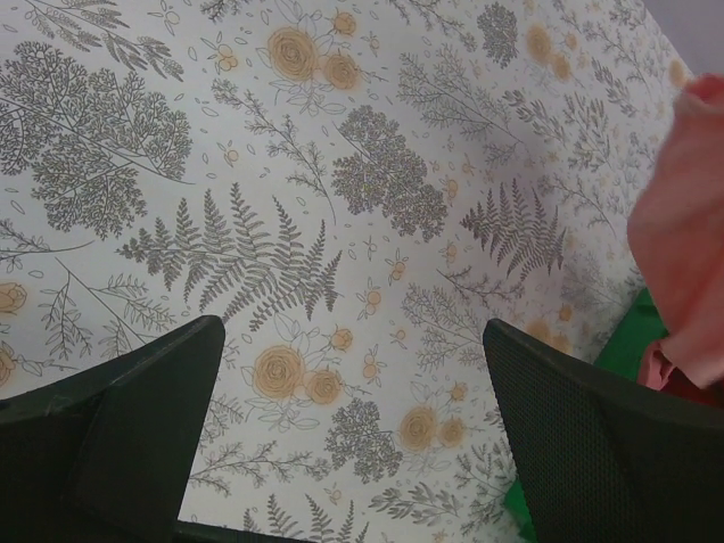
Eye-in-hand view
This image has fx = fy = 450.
Can you tell me which is farther away, point 101,511 or point 164,350?
Point 164,350.
I'm trying to tell which is farther from the camera, point 441,400 or point 643,46.
Point 643,46.
Estimate depth: point 566,241.
502mm.
Quick check: how far is point 257,38 from point 643,46?
525mm.
How far does the camera sit from point 72,144?
260mm.
Depth reading at point 257,38?
317mm.
